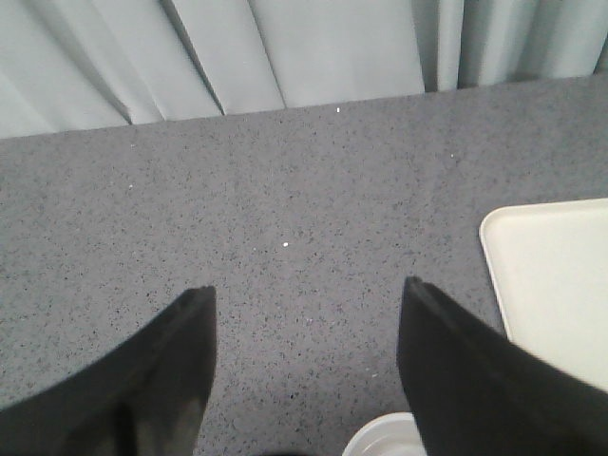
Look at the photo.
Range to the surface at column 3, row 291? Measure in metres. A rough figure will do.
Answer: 0.54
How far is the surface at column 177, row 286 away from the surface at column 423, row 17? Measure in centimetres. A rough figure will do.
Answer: 42
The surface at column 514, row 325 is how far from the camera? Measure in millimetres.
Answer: 426
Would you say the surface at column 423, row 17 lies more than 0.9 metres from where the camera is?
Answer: No
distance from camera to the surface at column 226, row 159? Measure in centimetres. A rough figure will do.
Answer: 61
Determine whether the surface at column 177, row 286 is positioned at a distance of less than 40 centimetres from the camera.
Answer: No
